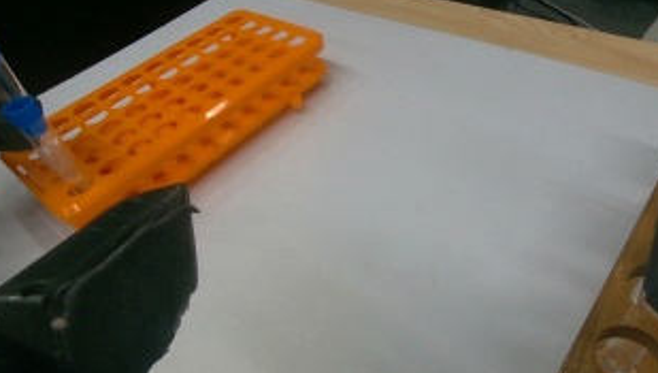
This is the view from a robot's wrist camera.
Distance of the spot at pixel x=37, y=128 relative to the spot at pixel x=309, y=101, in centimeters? Looks like 21.0 cm.
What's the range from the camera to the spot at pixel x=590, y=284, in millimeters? About 246 mm.
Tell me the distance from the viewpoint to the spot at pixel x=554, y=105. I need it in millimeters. Roughly 349 mm.
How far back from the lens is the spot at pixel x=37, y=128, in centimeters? It's 27.8 cm away.
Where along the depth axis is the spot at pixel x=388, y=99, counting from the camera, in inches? I'd say 15.7 in.
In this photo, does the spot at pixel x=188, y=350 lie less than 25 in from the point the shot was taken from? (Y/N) Y
